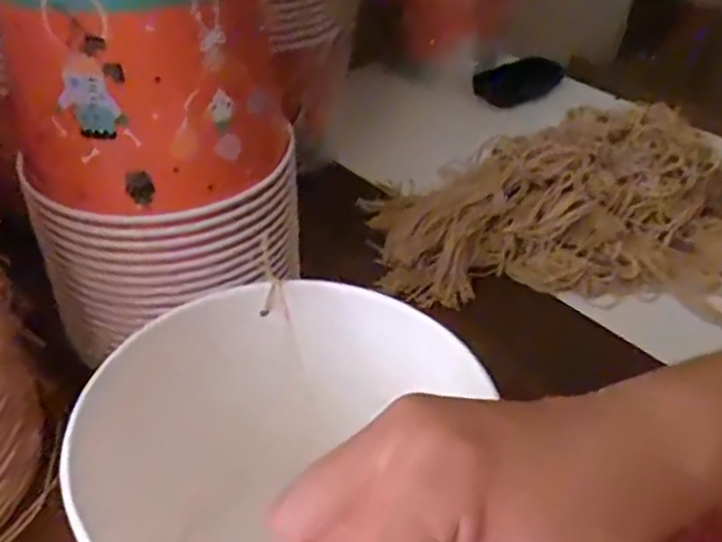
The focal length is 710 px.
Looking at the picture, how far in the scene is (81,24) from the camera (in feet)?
1.054

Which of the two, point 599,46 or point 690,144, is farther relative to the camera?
point 599,46

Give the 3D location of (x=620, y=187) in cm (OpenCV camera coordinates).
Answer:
(20.2, -6.5, 55.5)

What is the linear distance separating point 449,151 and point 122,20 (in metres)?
0.555

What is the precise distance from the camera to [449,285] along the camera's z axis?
1.707 ft

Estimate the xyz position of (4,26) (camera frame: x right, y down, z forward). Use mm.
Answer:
(-166, -114, 327)

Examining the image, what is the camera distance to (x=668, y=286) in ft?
1.750

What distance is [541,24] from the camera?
736 millimetres

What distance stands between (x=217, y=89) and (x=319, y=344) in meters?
0.139

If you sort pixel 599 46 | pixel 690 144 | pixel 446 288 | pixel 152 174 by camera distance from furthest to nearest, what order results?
pixel 599 46 > pixel 690 144 > pixel 446 288 > pixel 152 174

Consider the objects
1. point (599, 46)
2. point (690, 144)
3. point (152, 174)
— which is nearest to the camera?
point (152, 174)

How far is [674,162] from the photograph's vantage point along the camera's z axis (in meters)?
0.575

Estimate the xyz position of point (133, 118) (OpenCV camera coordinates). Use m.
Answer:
(-0.112, -0.075, 0.347)

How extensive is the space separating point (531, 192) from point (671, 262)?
0.390ft

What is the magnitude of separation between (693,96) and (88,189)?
0.654 metres

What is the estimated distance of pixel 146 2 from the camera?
319 mm

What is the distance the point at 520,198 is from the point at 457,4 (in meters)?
0.258

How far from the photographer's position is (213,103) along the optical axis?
0.358 m

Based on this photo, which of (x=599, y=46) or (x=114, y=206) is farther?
(x=599, y=46)

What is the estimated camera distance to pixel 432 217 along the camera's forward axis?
559mm

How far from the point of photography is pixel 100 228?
0.386 meters

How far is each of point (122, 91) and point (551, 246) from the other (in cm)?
33.1

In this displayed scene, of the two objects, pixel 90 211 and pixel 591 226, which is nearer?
pixel 90 211
